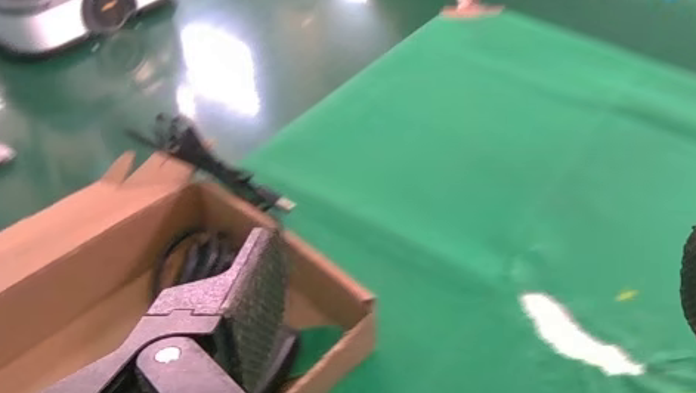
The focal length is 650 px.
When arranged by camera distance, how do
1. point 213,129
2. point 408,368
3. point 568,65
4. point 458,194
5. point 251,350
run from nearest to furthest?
point 251,350
point 408,368
point 458,194
point 568,65
point 213,129

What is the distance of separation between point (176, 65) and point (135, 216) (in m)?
1.754

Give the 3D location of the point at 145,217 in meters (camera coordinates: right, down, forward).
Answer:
(-0.139, 0.015, 0.476)

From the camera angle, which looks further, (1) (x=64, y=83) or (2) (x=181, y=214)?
(1) (x=64, y=83)

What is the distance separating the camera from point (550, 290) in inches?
18.26

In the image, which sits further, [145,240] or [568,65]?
[568,65]

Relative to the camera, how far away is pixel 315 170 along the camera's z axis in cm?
57.0

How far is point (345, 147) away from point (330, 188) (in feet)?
0.180

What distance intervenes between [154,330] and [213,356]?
0.012m

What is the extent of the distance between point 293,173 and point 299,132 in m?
0.056

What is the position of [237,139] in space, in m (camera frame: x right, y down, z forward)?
(-0.298, -0.157, 1.853)

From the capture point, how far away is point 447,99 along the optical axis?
0.638m

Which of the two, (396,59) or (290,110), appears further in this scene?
(290,110)

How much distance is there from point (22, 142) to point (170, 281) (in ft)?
5.224

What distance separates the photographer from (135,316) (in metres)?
0.466

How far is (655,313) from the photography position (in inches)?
17.41

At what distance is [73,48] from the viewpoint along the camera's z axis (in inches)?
86.95

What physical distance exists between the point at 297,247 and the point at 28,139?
5.456 ft

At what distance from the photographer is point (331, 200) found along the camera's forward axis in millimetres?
542

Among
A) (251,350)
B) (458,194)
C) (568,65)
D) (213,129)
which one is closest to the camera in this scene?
(251,350)

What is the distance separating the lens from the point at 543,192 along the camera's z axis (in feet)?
1.766

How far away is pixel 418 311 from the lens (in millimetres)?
458

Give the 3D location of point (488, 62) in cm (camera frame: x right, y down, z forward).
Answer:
(15.3, -14.5, 68.7)
